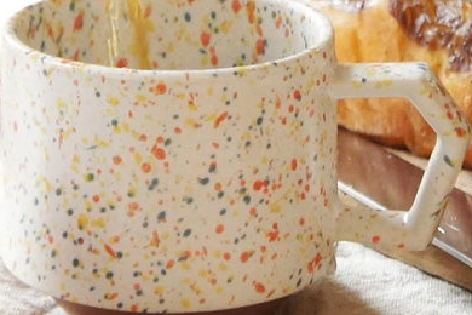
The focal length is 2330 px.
Estimate depth: the speckled white mug at pixel [191, 156]. Answer in cm.

57

